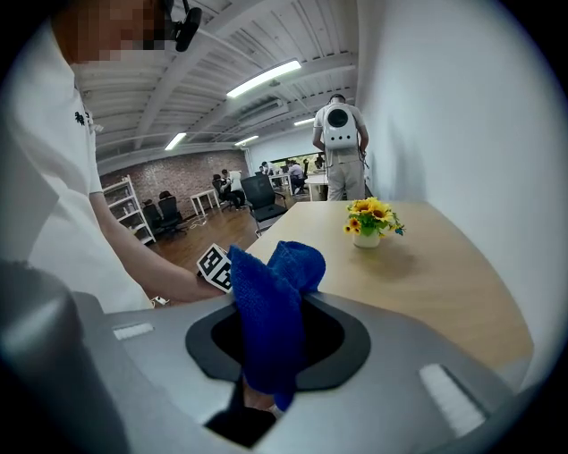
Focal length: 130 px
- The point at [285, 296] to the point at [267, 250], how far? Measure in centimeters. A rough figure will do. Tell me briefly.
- The distance of the point at [285, 296] from the point at [267, 250] is about 47 cm.
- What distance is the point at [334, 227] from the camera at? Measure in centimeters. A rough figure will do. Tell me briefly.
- The camera is separated from the point at [334, 227] by 61 cm.
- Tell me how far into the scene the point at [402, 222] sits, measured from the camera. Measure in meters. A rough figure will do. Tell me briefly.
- Seen from the camera, the point at [402, 222] lies at a depth of 0.51 m.
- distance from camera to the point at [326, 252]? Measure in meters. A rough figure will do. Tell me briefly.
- The point at [326, 252] is at a depth of 0.46 m.
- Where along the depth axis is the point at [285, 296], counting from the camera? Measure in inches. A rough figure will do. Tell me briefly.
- The point at [285, 296] sits 3 in from the camera.
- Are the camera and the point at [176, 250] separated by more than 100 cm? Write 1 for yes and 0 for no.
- 1
